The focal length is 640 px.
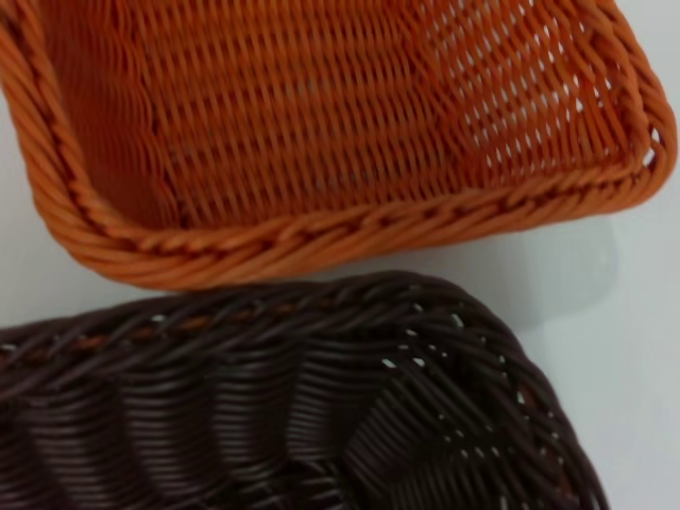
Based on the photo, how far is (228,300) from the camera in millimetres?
175

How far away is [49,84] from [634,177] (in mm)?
180

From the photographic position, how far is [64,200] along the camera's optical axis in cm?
16.0

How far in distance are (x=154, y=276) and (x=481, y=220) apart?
0.312 ft

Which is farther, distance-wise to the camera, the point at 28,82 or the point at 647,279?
the point at 647,279

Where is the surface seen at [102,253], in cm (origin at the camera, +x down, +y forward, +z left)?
(-0.1, 15.8, 6.0)

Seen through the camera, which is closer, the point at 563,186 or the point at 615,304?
the point at 563,186

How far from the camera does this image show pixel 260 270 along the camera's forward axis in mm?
170

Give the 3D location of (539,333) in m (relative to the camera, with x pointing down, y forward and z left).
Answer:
(0.034, 0.286, -0.085)

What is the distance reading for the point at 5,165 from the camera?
235mm

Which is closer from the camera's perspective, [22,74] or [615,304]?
[22,74]

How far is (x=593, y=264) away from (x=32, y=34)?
0.249 metres

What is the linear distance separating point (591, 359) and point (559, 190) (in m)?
0.116

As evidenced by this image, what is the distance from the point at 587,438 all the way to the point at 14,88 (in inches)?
9.78

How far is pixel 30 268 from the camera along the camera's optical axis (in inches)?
8.78

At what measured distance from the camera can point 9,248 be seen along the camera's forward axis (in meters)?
0.223

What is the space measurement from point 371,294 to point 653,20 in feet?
0.956

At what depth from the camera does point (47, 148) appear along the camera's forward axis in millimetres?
165

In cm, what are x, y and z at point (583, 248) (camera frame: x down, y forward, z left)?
(-0.4, 30.8, -11.3)

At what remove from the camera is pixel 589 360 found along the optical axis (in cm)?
28.8

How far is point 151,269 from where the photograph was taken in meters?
0.160
